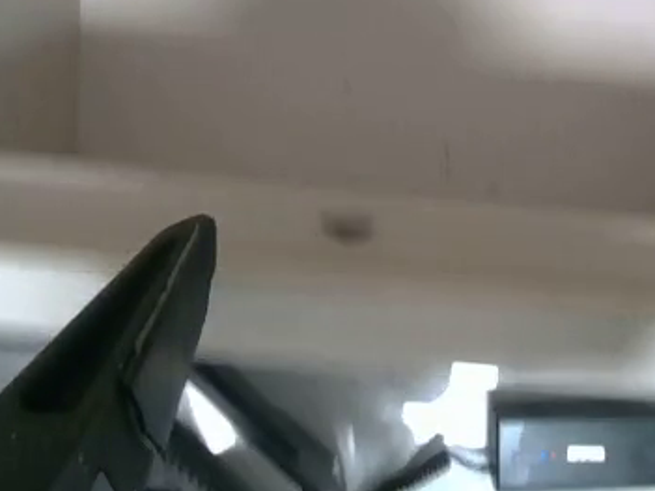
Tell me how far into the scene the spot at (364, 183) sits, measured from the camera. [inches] 12.2
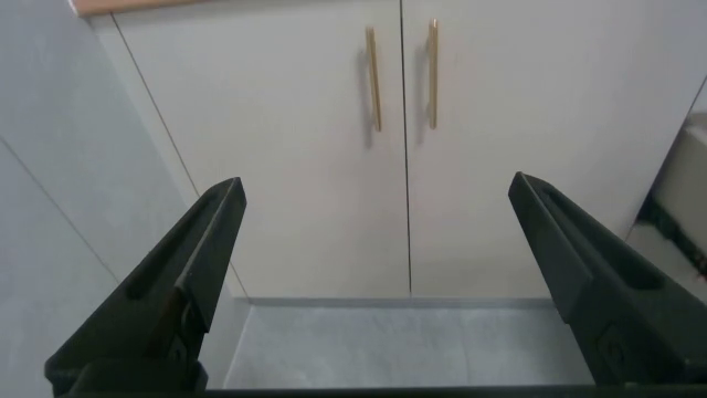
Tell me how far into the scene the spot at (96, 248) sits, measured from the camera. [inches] 20.1
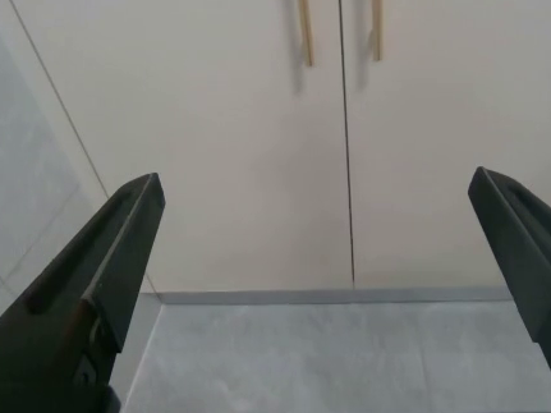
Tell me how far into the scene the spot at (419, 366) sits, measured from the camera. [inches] 30.3
